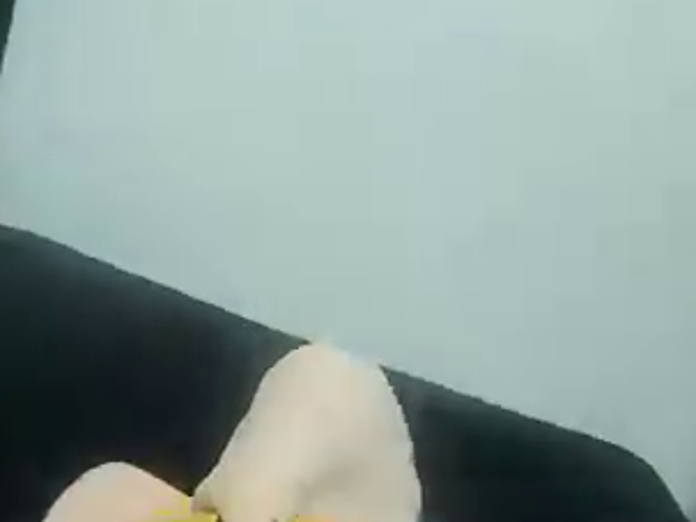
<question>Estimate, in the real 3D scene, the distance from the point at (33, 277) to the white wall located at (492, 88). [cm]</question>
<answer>64.5 cm</answer>
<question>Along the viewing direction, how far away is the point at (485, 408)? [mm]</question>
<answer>601 mm</answer>
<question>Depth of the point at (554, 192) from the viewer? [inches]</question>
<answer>22.9 in</answer>
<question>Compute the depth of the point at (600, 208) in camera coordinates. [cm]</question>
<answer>57.3 cm</answer>
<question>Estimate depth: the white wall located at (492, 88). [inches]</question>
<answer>22.7 in</answer>
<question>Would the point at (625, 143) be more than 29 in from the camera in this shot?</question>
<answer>No</answer>
